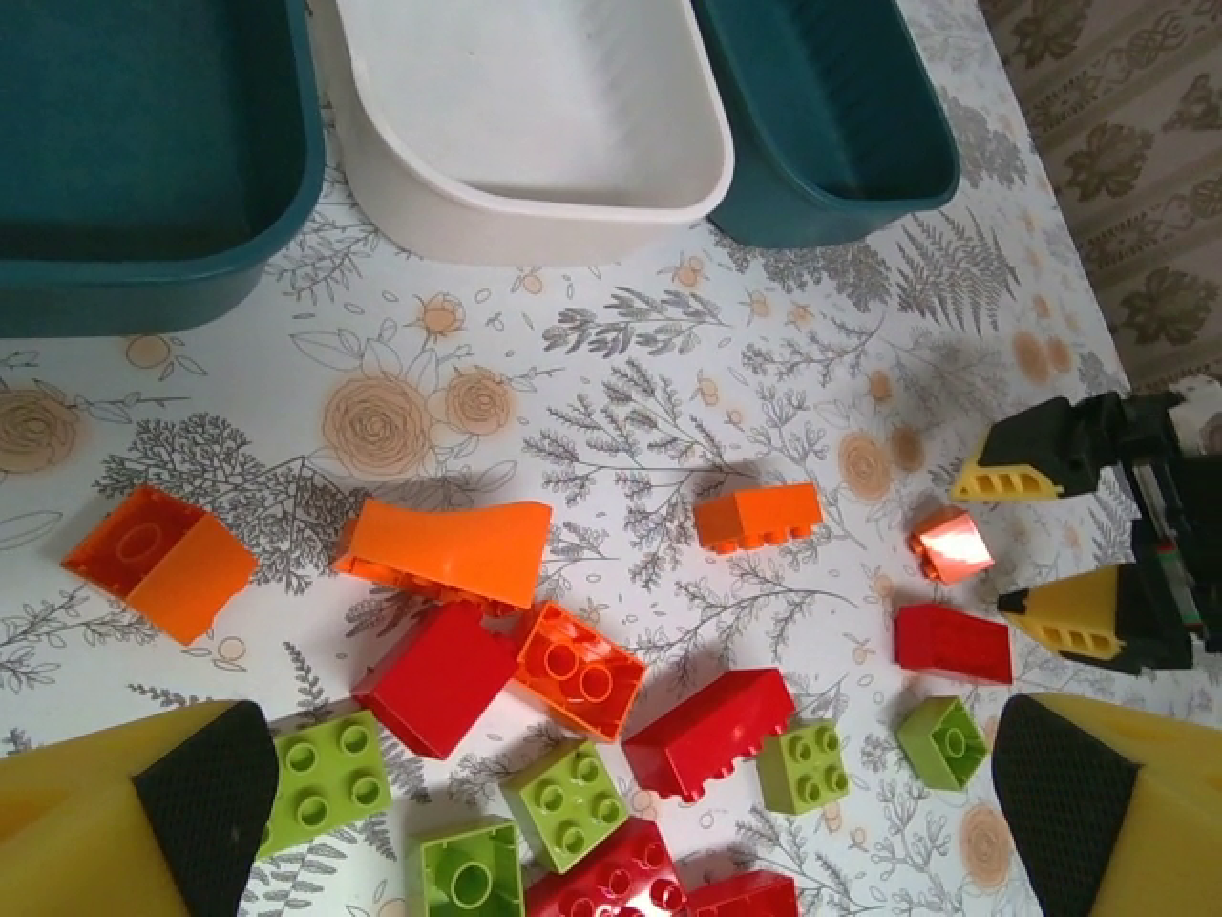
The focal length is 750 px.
### Does the red lego at pixel [690, 746] come in narrower than 2 cm?
Nope

### Measured from the camera's view, what's the offset of the red lego at pixel [690, 746] from the small green lego at pixel [566, 803] in left/right, up/down and forward/back?
Right: 4.4 cm, up: 1.2 cm and forward: 2.0 cm

